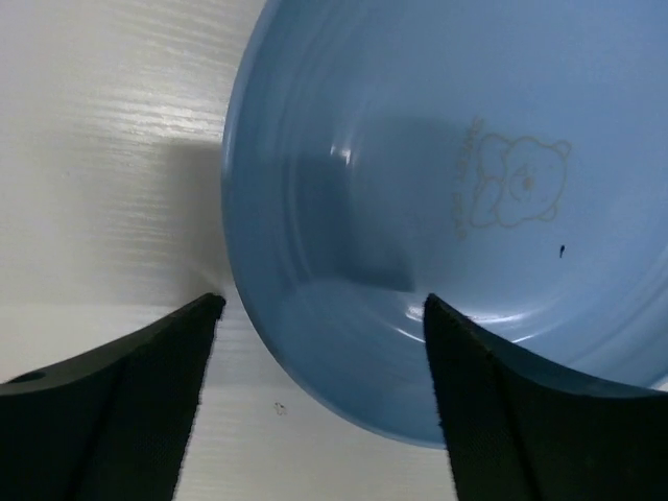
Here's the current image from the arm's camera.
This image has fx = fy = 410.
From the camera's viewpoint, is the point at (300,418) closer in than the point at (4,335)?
no
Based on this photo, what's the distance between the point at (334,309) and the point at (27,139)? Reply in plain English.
Straight line: 4.4 inches.
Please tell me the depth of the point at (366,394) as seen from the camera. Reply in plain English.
Its depth is about 6.3 inches.
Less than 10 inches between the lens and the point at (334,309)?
yes
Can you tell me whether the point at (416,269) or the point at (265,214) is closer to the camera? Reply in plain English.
The point at (265,214), it seems.
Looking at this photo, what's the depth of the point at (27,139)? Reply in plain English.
Somewhere near 4.8 inches.
